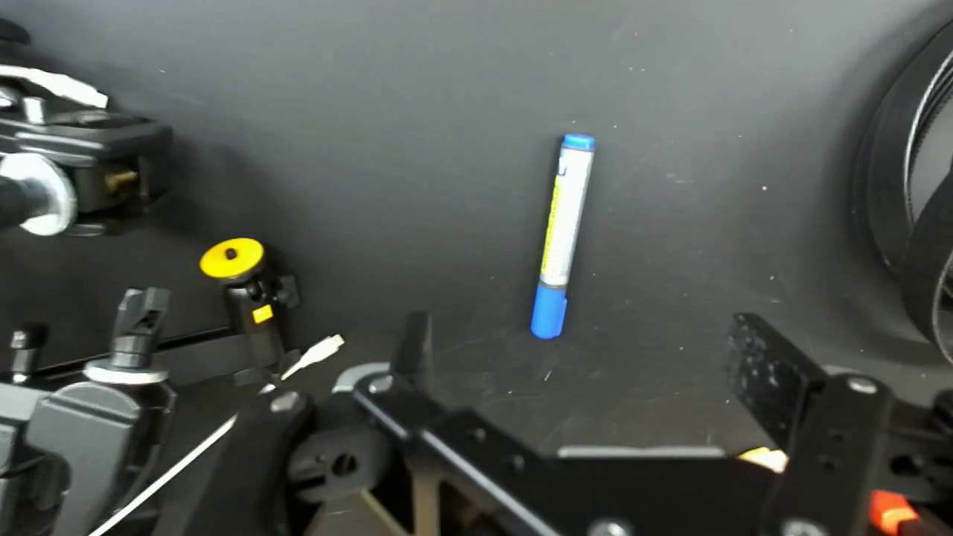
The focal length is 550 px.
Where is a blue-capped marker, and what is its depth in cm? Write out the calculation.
Pixel: (564, 234)
Opposite edges: (543, 339), (580, 135)
Size in the image = √((580 - 543)² + (339 - 135)²) = 207 px
True size ≈ 12.9 cm
Depth = focal length · true size / size in the image = 550 · 12.9 / 207 = 34.3 cm
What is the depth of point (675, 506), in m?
0.084
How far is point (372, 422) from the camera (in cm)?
10.6
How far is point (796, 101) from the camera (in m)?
0.308
